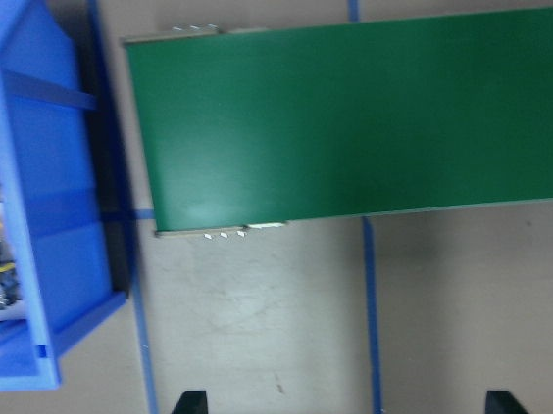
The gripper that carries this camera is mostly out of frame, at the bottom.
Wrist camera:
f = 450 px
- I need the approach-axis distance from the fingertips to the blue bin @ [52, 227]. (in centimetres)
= 20.4
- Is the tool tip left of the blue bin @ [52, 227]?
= nope
